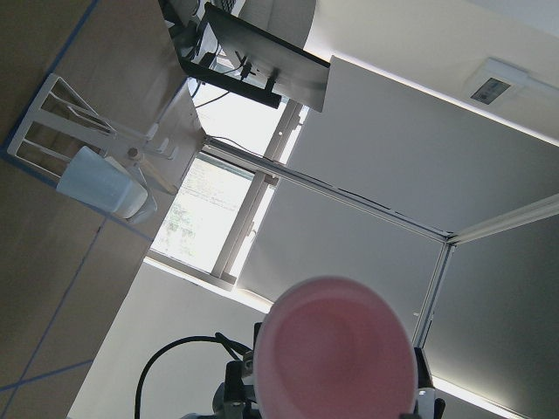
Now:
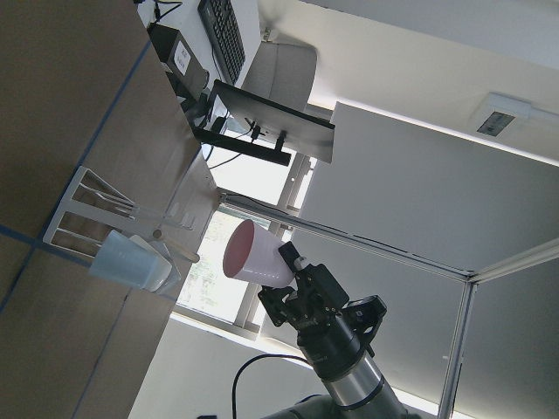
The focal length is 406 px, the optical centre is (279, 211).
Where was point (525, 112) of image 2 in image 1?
[521, 81]
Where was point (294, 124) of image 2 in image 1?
[288, 60]
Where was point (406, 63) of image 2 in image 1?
[407, 18]
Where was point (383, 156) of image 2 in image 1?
[373, 116]
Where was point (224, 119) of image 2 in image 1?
[213, 55]
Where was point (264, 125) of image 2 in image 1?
[256, 61]
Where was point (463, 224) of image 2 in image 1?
[446, 191]
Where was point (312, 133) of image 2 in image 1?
[306, 72]
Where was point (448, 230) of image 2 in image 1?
[431, 195]
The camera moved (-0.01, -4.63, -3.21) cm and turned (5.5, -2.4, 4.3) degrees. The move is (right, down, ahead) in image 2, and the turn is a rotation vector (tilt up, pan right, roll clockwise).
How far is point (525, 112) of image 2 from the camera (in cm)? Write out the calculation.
Same point in image 1: (521, 81)
Lens distortion: small
With the camera's turn undone = (521, 81) rotated by (-5.5, 2.4, -4.3) degrees = (528, 102)
Parallax in y = 102 - 112 = -10 px
Pixels from centre = 102 - 211 = -109 px
Depth = (focal length * move down - pixels from centre * move ahead) / parallax = (406 * (-4.63) - (-109) * (-3.21)) / (-10) = (-1879.78 - 349.89) / (-10) = -2229.67 / (-10) = 223.0 cm
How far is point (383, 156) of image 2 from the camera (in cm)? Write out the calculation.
Same point in image 1: (373, 116)
Lens distortion: small
With the camera's turn undone = (373, 116) rotated by (-5.5, 2.4, -4.3) degrees = (383, 148)
Parallax in y = 148 - 156 = -8 px, too small to triangulate
Estimated depth: about 272.9 cm
